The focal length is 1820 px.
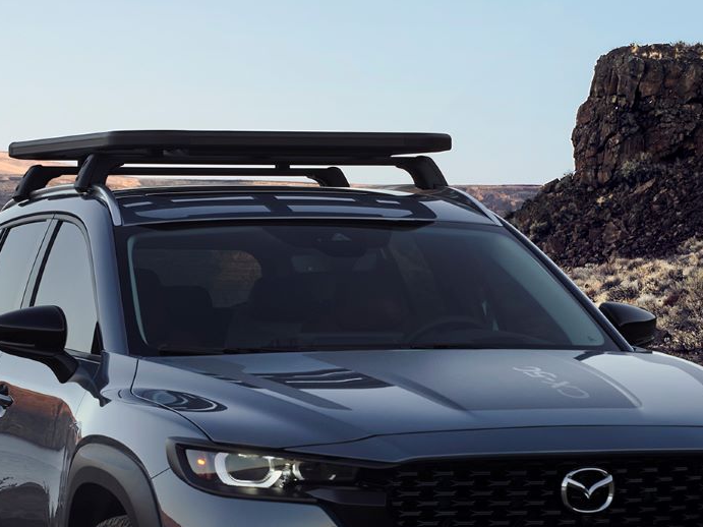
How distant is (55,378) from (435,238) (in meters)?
1.58

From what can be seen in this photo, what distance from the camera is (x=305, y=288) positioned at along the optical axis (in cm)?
652

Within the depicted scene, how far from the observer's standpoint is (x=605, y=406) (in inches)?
208

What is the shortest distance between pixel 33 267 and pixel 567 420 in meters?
2.90

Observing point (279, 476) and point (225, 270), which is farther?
point (225, 270)

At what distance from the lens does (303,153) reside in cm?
747

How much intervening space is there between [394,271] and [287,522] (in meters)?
1.97

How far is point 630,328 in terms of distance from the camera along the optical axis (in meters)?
6.68

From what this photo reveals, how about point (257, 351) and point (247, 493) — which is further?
point (257, 351)

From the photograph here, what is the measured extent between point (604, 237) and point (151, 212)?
53.4 m

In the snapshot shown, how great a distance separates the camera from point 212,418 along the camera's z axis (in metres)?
5.22

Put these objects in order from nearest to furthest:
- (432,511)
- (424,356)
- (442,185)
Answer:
1. (432,511)
2. (424,356)
3. (442,185)

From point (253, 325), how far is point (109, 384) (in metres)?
0.65

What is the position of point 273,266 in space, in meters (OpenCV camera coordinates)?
(-0.28, 0.01, 6.57)

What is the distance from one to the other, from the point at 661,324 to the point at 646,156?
116 ft

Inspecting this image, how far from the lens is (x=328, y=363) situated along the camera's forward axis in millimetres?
5828

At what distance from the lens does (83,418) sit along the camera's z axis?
5.86 m

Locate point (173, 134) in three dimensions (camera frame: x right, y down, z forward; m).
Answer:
(-0.68, -0.49, 7.03)

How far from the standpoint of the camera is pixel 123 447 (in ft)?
18.0

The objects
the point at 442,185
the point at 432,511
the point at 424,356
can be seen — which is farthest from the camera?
the point at 442,185

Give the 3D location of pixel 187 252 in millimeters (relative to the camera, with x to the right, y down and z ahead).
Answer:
(-586, -37, 6544)

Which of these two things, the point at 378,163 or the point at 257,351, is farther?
the point at 378,163

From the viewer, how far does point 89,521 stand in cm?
588
